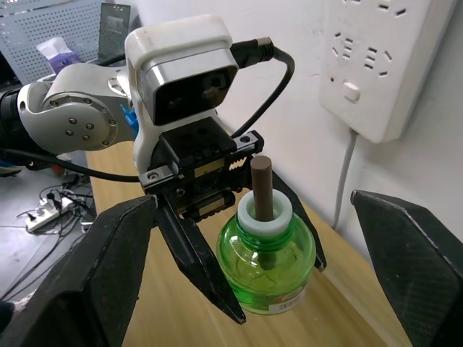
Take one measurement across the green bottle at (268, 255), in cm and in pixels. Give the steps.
Actual span ≈ 6.2 cm
Opposite edges: (240, 201), (294, 303)
Span in pixels = √((294 - 240)² + (303 - 201)²) = 115 px
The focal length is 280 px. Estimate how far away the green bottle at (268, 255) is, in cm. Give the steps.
Distance = focal length × actual span / span in pixels = 280 × 6.2 / 115 = 15.1 cm
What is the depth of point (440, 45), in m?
0.196
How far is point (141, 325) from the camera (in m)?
0.316
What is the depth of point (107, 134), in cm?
22.5
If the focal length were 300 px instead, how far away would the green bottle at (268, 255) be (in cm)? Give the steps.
Distance = focal length × actual span / span in pixels = 300 × 6.2 / 115 = 16.2 cm
